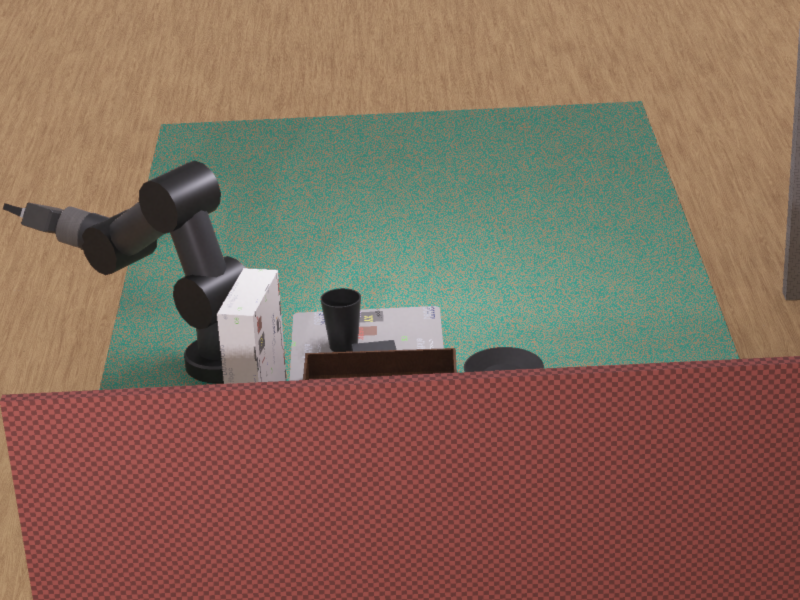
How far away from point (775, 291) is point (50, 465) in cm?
269.5

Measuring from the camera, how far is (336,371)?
3.298 metres

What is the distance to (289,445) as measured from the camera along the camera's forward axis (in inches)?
101.05

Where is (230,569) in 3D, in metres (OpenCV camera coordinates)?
(-0.246, 0.391, 2.664)

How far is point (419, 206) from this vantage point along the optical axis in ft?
12.874

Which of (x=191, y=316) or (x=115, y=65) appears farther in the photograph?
(x=115, y=65)

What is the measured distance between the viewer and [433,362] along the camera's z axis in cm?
328.9

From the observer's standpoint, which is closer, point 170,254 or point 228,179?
point 170,254

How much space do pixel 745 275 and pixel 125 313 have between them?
1.986 meters

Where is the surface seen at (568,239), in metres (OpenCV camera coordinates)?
(0.345, -0.124, 3.754)

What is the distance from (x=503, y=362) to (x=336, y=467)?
78.6 centimetres

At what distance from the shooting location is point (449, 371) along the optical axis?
10.810ft

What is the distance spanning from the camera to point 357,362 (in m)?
3.290

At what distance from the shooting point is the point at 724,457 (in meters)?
2.595

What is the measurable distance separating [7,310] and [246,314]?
6.625 feet

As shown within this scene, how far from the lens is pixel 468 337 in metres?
3.409

